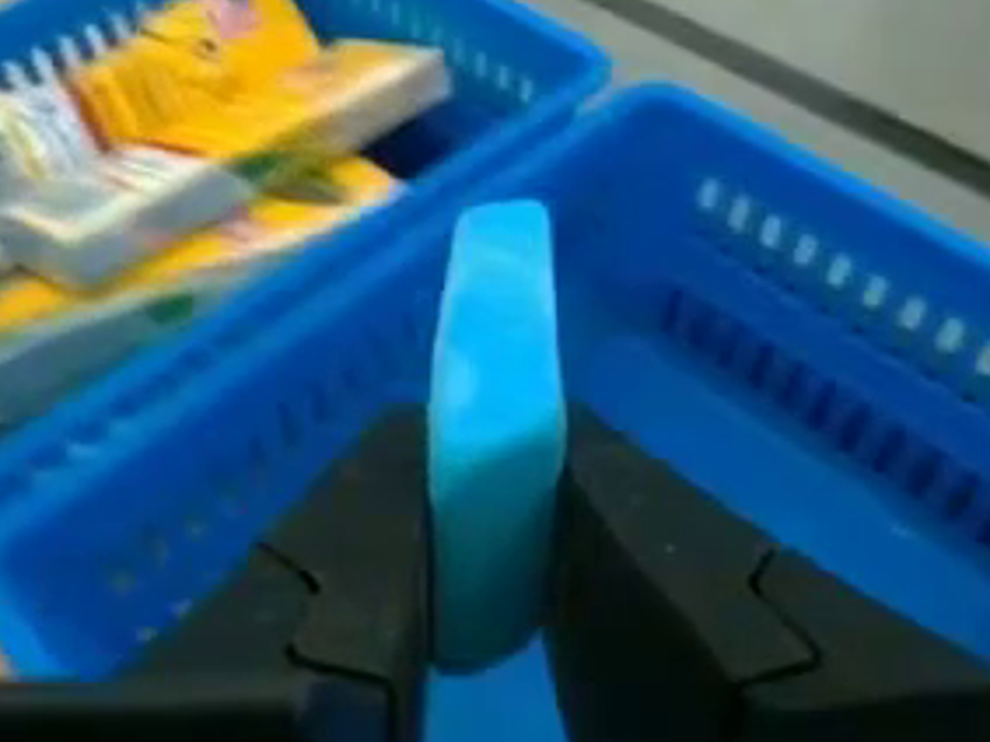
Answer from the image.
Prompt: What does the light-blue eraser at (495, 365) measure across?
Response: Roughly 0.4 inches.

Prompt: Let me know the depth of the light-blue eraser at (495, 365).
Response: Its depth is about 3.7 inches.

